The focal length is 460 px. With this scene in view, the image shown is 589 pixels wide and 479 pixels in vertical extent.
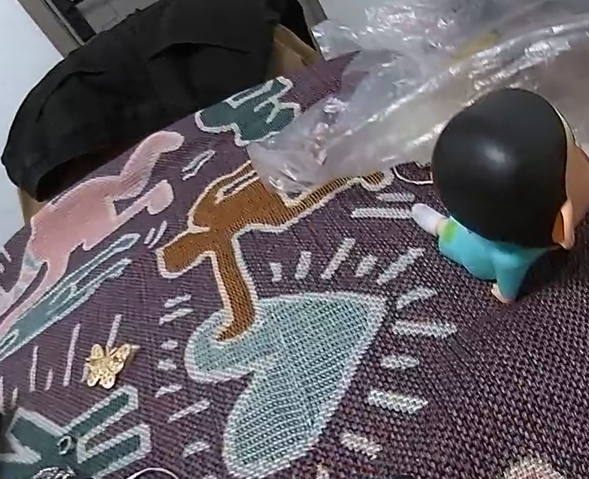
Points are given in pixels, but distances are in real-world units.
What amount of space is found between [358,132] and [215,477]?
0.183 m

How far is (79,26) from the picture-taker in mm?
1388

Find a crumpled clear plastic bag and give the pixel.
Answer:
(468, 50)

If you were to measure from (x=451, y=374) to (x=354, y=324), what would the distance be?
58 millimetres

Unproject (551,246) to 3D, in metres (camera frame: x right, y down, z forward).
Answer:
(0.097, -0.003, 0.158)

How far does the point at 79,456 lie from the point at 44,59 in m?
1.602

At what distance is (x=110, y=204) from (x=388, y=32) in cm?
31.9

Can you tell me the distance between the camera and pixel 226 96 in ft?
1.950

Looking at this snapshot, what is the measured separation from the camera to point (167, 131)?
47.7cm

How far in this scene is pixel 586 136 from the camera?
0.211 metres

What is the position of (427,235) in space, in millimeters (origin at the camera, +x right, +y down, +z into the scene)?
(72, -4, 246)

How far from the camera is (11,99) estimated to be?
1.417 metres

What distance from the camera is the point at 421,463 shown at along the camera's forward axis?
150 mm

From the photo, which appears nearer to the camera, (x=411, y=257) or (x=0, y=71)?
(x=411, y=257)

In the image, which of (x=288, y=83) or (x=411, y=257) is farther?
(x=288, y=83)

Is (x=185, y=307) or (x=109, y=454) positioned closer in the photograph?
(x=109, y=454)

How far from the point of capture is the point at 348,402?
18.6 cm

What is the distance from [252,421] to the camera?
0.198 m
